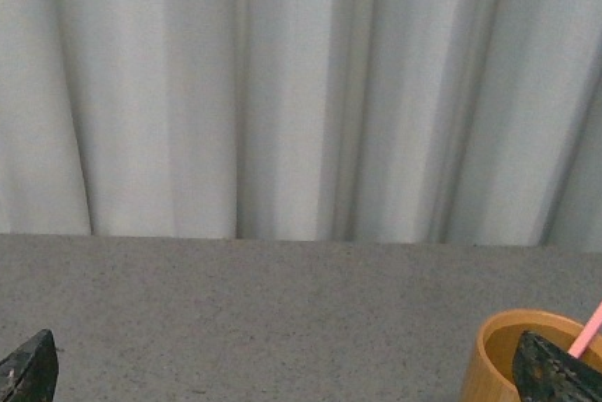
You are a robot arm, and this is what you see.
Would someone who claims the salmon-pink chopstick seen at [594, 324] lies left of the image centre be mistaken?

yes

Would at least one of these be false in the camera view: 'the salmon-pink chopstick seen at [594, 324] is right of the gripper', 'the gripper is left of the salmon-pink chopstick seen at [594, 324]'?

no

